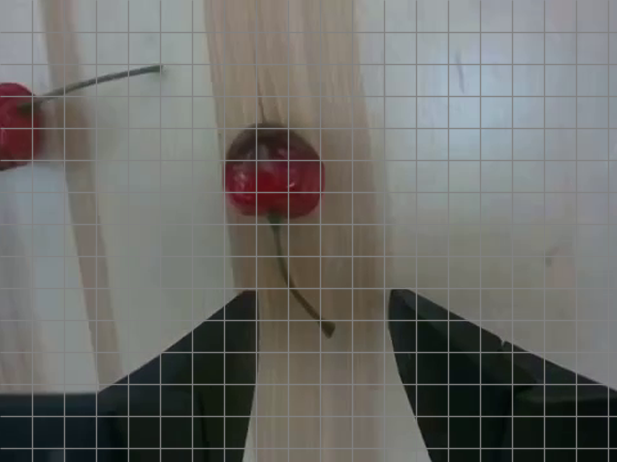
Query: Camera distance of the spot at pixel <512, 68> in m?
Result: 0.105 m.
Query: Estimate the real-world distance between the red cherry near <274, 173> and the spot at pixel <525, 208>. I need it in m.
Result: 0.065 m.
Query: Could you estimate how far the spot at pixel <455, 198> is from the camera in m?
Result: 0.109 m.
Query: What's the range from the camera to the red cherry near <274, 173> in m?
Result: 0.092 m.
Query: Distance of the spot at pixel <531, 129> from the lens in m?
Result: 0.107 m.
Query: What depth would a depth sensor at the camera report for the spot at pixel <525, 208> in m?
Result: 0.109 m.
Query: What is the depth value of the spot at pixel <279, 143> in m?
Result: 0.095 m.
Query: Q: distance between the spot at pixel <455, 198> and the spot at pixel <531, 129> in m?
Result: 0.024 m.
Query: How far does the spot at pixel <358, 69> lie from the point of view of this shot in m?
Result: 0.105 m.
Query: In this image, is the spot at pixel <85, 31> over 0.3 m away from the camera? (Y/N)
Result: N.
